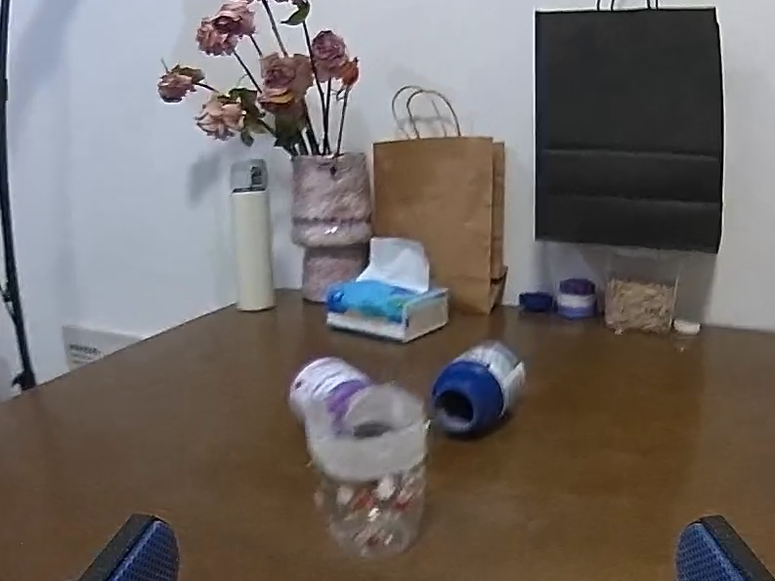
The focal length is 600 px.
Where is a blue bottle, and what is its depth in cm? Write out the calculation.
Location: (478, 386)
Edges: (455, 359), (501, 420)
Apparent size = √((501 − 455)² + (420 − 359)²) = 76 px
Real size ≈ 6.4 cm
Distance = focal length × real size ÷ apparent size = 600 × 6.4 ÷ 76 = 50.5 cm
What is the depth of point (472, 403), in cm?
49.8
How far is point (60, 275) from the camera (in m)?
1.361
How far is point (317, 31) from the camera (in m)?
0.939
